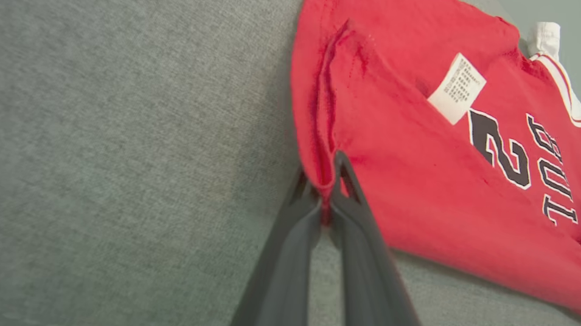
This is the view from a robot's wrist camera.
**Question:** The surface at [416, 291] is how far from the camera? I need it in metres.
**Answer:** The camera is 0.160m from the surface at [416, 291].

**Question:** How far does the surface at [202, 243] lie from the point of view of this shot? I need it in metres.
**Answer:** Close to 0.119m.

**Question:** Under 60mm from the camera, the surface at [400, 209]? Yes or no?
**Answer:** no

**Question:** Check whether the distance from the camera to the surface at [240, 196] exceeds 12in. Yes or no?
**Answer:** no

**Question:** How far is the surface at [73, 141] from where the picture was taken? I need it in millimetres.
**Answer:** 104mm.

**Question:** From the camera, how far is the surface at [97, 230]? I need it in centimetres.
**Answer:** It's 10.6cm away.

